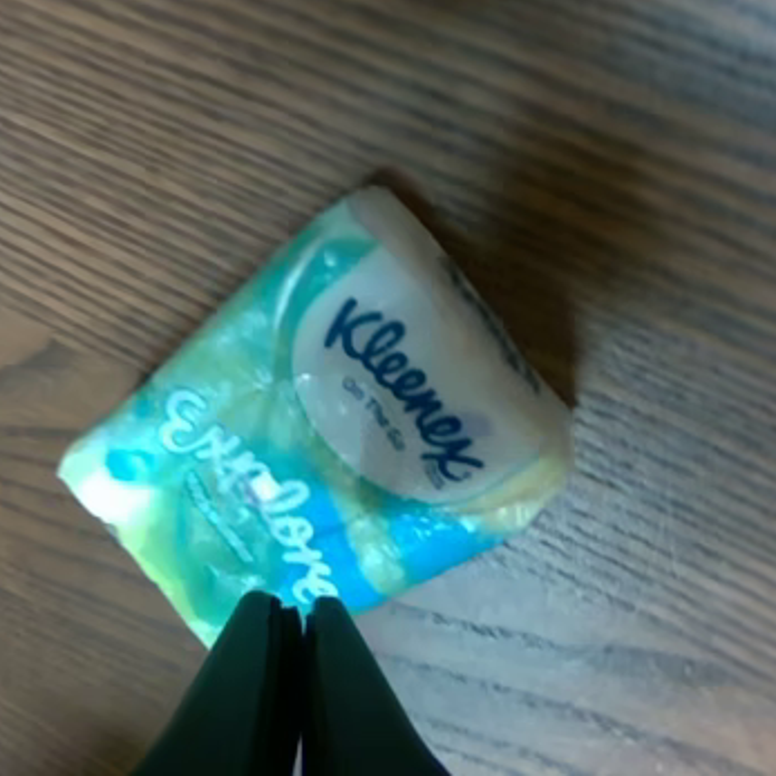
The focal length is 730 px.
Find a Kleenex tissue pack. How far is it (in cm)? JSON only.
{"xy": [323, 443], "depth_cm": 10.4}
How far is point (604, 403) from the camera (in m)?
0.119
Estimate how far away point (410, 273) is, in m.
0.096
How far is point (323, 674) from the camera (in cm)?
7.1
